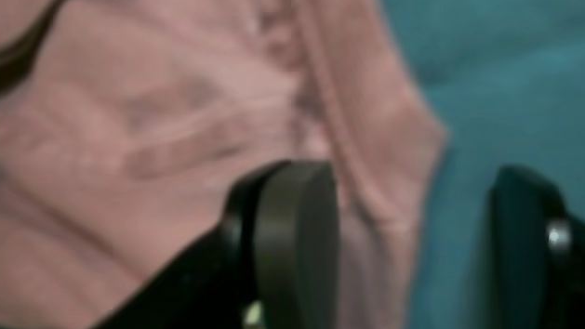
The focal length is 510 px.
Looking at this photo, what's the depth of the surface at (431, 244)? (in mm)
108
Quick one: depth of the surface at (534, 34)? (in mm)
106
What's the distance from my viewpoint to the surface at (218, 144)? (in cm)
13.3
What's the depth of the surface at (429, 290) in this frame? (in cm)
10.8
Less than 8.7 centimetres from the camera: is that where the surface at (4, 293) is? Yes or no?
no
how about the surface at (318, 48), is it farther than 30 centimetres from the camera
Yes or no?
no
